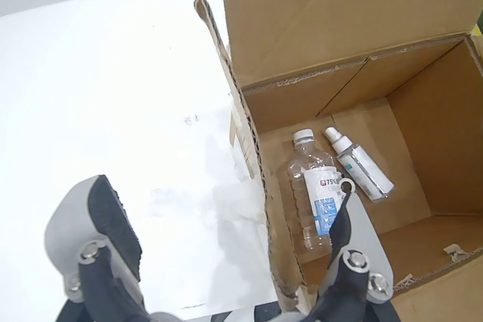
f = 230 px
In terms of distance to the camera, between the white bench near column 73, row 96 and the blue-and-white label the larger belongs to the white bench.
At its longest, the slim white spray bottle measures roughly 13.9 centimeters.
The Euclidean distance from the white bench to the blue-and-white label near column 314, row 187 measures 42.3 centimeters.
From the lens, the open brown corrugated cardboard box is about 34.1 centimeters away.
